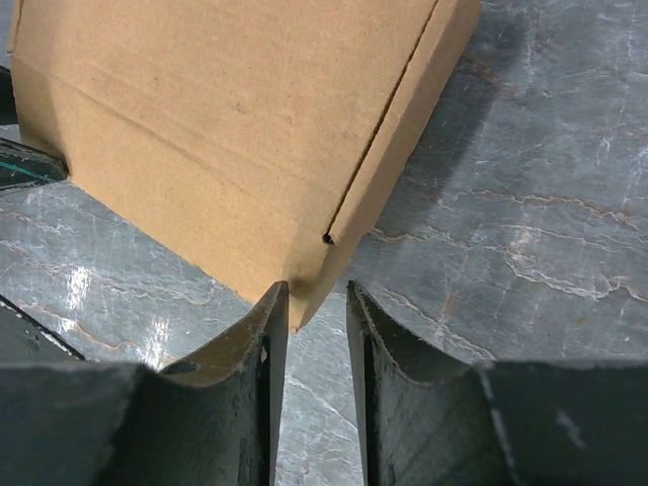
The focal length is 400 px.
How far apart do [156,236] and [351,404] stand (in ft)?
0.410

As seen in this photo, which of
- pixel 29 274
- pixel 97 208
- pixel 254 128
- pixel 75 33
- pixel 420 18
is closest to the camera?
pixel 420 18

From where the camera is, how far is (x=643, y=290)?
0.484ft

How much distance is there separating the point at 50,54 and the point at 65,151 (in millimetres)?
41

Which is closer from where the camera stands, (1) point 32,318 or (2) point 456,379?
(2) point 456,379

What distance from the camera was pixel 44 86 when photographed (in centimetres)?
17.4

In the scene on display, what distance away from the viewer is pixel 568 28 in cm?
14.4

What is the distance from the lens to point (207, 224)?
0.159 metres

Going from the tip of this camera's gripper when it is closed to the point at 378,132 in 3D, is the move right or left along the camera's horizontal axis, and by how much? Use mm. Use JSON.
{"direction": "right", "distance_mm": 20}

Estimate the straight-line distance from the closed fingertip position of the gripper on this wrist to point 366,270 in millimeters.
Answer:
44

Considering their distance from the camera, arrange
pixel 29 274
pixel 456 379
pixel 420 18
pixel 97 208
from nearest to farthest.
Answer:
pixel 456 379, pixel 420 18, pixel 97 208, pixel 29 274

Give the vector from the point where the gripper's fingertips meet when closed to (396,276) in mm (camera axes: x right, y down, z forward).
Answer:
(36, -3, 32)

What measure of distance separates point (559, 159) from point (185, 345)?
21.3 centimetres

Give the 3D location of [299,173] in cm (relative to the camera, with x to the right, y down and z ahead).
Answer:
(-0.8, -2.4, 13.5)

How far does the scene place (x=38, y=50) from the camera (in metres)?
0.171

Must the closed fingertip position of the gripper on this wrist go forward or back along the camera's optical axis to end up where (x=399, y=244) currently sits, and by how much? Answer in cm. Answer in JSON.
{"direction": "forward", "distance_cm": 3.0}

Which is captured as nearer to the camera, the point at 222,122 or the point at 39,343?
the point at 222,122

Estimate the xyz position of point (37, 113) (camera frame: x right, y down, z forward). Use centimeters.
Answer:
(-13.3, -6.1, 18.3)

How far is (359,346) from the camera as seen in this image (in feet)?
0.323

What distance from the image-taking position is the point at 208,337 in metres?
0.227

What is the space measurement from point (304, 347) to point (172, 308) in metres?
0.086

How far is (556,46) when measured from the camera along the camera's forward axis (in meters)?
0.146

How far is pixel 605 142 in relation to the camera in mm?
145

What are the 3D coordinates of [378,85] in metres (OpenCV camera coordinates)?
(0.017, -0.048, 0.121)

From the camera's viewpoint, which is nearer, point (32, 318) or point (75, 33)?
point (75, 33)

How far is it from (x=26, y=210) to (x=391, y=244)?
253mm

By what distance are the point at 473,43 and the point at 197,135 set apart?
0.374 feet
